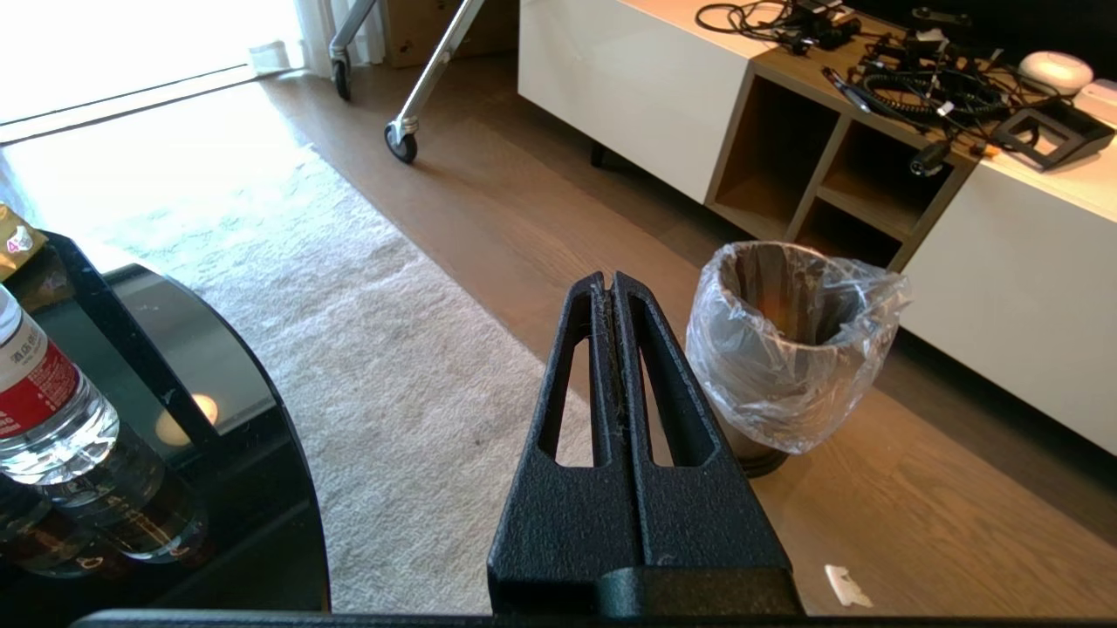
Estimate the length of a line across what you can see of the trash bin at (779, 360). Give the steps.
Physical span ≈ 22.6 cm
Opposite edges: (687, 334), (868, 386)
Apparent span = √((868 − 687)² + (386 − 334)²) = 188 px
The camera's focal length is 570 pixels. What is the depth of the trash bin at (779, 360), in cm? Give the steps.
Distance = focal length × physical span ÷ apparent span = 570 × 22.6 ÷ 188 = 68.5 cm
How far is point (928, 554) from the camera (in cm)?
83.7
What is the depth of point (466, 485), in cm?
86.3
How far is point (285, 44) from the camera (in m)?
1.647
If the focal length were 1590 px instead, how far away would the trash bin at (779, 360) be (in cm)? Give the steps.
Distance = focal length × physical span ÷ apparent span = 1590 × 22.6 ÷ 188 = 191.1 cm
